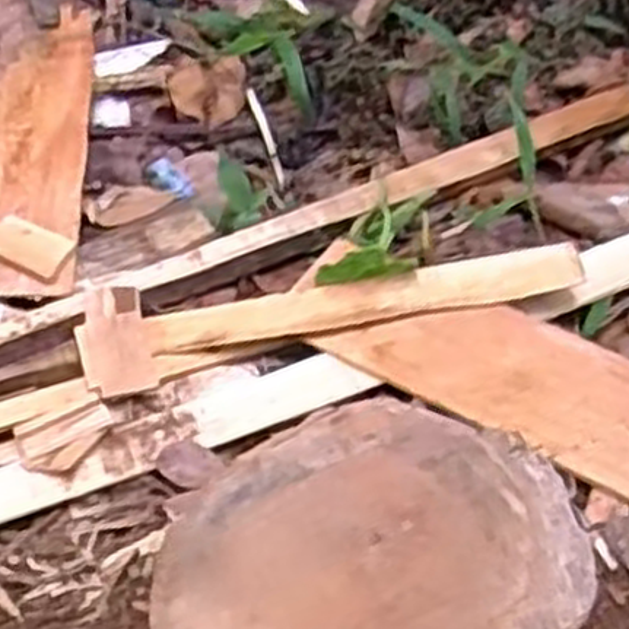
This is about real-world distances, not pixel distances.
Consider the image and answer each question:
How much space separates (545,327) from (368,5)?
0.521 meters

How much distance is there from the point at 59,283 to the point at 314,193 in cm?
27.6

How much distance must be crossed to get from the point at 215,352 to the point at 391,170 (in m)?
0.293

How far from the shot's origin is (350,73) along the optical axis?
117.6cm

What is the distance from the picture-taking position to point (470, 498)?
0.561 m

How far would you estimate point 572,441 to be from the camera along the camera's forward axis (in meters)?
0.802

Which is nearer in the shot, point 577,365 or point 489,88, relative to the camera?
point 577,365

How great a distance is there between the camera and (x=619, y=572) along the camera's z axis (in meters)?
0.733

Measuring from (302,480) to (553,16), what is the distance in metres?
0.854

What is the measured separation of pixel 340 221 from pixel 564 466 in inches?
13.45

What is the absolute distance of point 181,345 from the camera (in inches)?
36.65

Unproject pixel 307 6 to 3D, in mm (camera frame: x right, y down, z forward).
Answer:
(-9, -343, 1249)

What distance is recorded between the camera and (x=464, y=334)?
890 mm

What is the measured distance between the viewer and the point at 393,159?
111.5cm

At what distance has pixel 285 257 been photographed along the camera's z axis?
102.0cm

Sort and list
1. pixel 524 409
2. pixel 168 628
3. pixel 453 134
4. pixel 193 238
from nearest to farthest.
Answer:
1. pixel 168 628
2. pixel 524 409
3. pixel 193 238
4. pixel 453 134

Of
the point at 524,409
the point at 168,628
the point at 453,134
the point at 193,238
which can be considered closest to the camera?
the point at 168,628

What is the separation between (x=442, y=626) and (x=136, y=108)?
0.748m

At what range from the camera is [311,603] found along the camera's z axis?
0.531 metres

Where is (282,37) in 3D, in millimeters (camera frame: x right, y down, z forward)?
(-34, -292, 1177)

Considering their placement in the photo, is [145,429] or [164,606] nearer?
[164,606]

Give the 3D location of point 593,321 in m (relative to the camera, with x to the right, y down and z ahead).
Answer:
(0.231, 0.006, 0.929)
